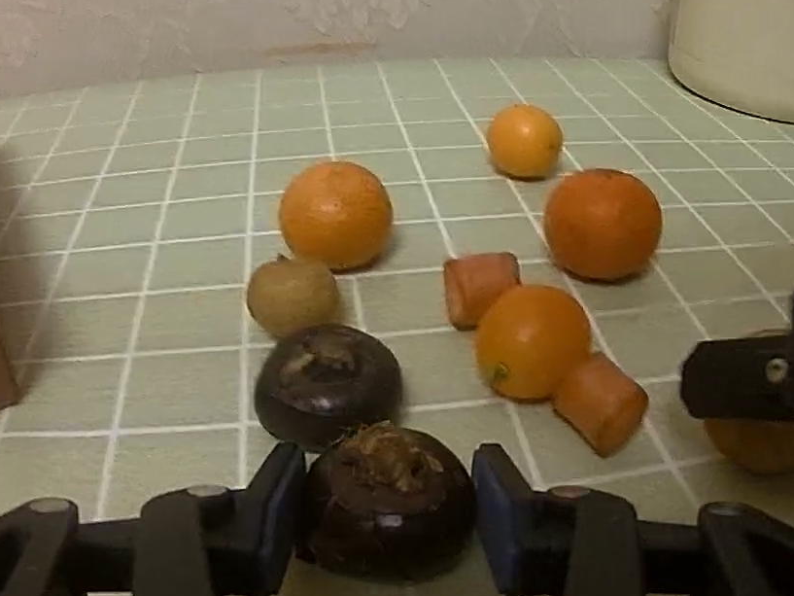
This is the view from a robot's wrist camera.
### To crop the small kumquat located at (524, 141) out of the photo while keeping the small tan longan located at (293, 297), which edge should you trim from: top or bottom?
(A) top
(B) bottom
A

### To bring the small tan longan located at (293, 297) toward the small kumquat located at (524, 141), should the gripper drag it leftward in the image?
(A) yes
(B) no
B

### If the small tan longan located at (293, 297) were packed so it is in the same image column as the small kumquat located at (524, 141), would that mean pushing it left?
(A) yes
(B) no
B

